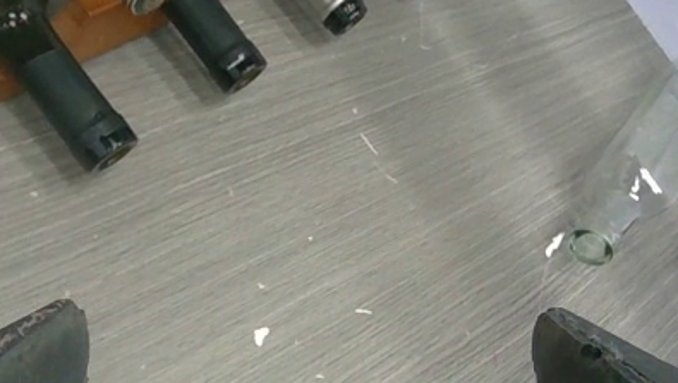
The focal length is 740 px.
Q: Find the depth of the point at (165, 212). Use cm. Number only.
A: 38.5
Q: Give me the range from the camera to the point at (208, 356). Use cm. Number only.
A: 35.8
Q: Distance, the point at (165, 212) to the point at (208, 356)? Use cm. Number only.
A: 7.9
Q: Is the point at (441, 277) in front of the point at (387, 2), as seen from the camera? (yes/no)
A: Yes
